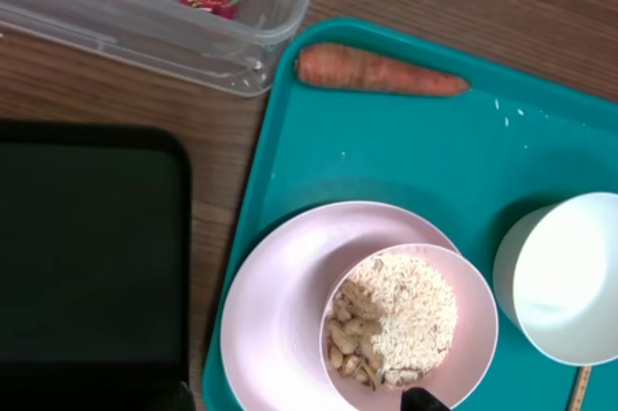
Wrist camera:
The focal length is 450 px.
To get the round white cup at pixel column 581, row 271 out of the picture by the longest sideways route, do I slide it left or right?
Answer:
left
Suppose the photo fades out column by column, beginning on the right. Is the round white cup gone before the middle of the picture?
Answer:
yes
